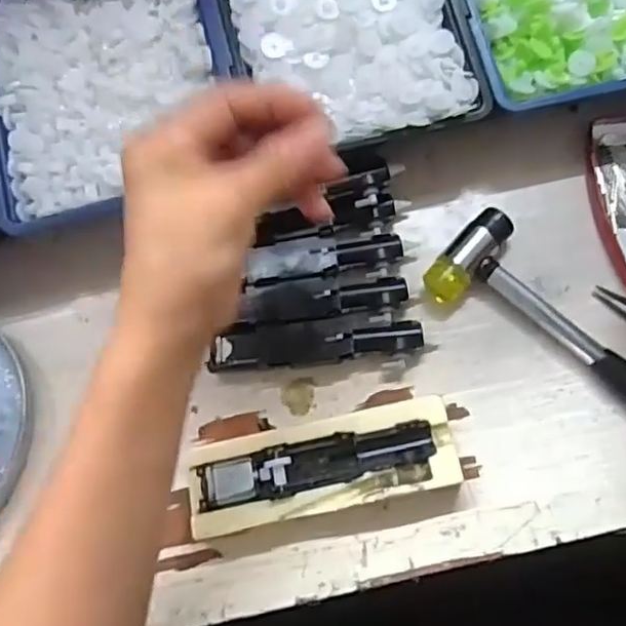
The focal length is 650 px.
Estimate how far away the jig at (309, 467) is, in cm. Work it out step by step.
Edge pixels: (189, 495), (451, 437)
Physical size: about 14.1 cm
Size in the image = sqrt((451 - 189)^2 + (495 - 437)^2) = 268 px
Distance from the camera = focal length * physical size / size in the image = 650 * 14.1 / 268 = 34.2 cm
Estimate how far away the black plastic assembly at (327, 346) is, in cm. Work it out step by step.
Edge pixels: (210, 351), (424, 335)
Physical size: about 12.2 cm
Size in the image = sqrt((424 - 210)^2 + (351 - 335)^2) = 215 px
Distance from the camera = focal length * physical size / size in the image = 650 * 12.2 / 215 = 36.9 cm
